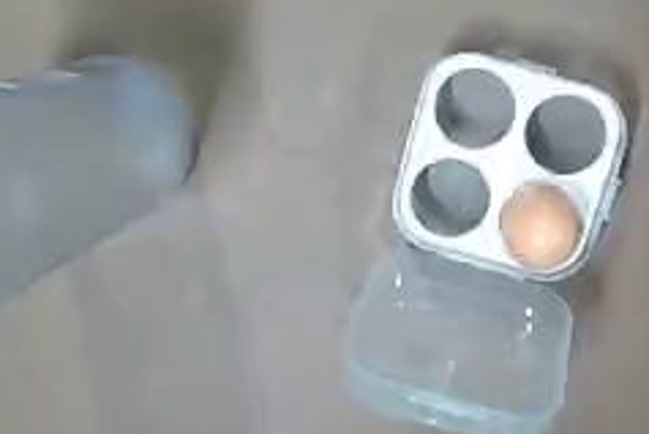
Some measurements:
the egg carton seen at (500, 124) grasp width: 108 millimeters.
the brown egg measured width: 40 millimeters.
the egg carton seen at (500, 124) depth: 535 millimeters.
